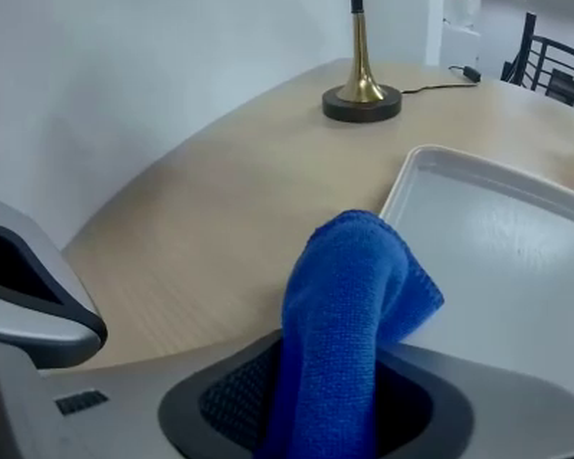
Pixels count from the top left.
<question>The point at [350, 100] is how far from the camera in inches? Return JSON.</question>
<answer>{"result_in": 11.3}</answer>
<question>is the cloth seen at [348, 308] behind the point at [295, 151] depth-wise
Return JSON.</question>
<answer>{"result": false}</answer>
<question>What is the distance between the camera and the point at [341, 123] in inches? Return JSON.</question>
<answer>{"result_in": 11.6}</answer>
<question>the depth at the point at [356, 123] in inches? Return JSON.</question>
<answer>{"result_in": 11.3}</answer>
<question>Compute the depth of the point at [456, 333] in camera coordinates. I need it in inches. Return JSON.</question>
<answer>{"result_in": 3.7}</answer>
